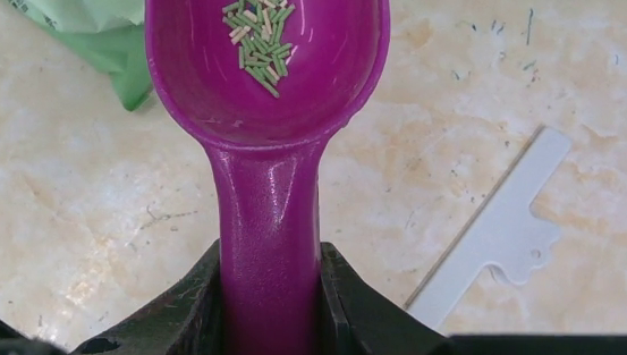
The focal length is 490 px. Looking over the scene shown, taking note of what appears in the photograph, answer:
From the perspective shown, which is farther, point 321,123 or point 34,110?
point 34,110

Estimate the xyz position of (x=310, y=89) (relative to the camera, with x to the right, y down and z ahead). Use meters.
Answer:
(-0.001, -0.020, 0.109)

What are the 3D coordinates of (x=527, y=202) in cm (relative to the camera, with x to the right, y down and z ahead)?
(13.1, 1.5, 30.6)

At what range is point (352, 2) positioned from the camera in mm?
109

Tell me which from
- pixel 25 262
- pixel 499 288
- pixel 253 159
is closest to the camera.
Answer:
pixel 253 159

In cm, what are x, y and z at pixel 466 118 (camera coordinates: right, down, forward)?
(9.5, -3.7, 31.1)

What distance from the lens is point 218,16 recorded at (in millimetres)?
110

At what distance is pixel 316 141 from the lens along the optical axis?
0.344ft

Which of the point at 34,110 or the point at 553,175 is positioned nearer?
the point at 34,110

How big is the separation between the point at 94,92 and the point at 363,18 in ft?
0.687

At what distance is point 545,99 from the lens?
32.3cm

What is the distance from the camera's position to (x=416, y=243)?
11.79 inches

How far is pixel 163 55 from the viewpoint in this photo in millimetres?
103

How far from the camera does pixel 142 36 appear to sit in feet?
0.814

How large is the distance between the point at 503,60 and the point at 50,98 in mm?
274

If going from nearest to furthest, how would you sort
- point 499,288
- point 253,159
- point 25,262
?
point 253,159
point 25,262
point 499,288

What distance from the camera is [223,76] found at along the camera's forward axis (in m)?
0.109

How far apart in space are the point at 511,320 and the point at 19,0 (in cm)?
32.8

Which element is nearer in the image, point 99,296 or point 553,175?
point 99,296

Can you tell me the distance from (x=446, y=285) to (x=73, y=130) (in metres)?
0.232

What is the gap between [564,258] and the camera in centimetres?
31.9

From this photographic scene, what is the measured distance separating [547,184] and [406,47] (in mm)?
125

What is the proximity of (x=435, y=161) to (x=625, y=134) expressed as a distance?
13.6 centimetres
